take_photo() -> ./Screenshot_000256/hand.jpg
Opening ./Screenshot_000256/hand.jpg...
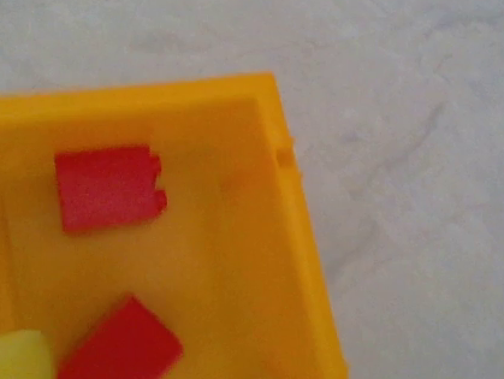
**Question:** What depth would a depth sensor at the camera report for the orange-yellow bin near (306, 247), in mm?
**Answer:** 175 mm.

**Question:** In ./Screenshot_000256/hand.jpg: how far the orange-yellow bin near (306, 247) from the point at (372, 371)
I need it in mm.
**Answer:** 124 mm.

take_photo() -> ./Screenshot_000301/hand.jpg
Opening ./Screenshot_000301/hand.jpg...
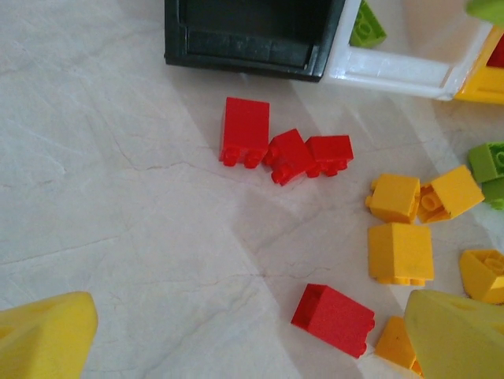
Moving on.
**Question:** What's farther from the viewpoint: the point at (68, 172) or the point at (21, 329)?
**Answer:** The point at (68, 172).

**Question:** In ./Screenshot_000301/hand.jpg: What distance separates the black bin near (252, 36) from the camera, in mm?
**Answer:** 222 mm.

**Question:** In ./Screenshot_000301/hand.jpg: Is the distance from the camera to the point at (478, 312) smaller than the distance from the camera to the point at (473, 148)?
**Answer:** Yep.

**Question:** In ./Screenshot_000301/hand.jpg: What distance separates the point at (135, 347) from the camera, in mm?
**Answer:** 197 mm.

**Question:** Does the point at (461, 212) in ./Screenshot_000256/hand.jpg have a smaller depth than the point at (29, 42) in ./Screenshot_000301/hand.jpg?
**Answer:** Nope.

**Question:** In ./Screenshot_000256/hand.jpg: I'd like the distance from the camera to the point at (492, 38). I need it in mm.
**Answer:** 325 mm.

